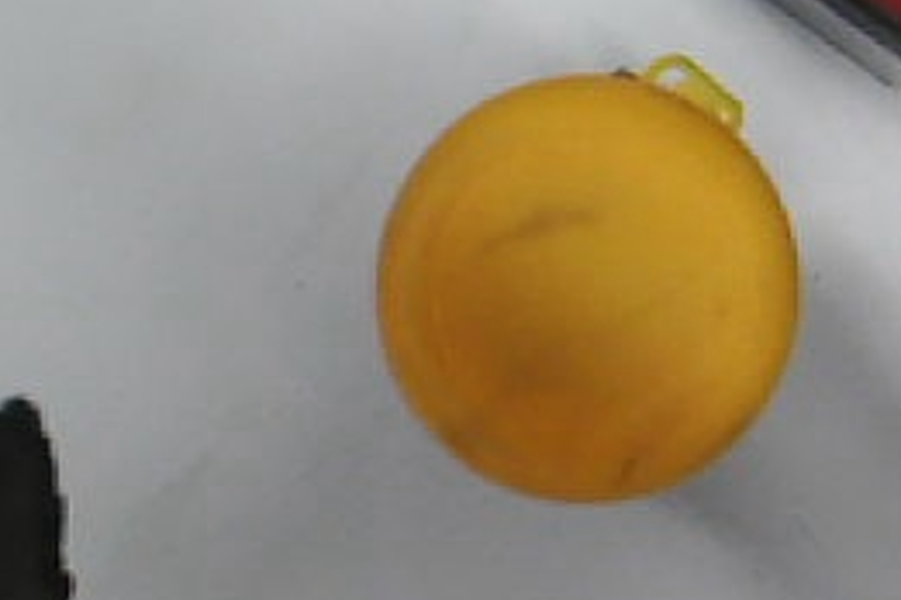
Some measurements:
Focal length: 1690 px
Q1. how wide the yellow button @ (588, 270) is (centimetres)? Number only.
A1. 3.8

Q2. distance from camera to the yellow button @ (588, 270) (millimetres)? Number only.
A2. 150

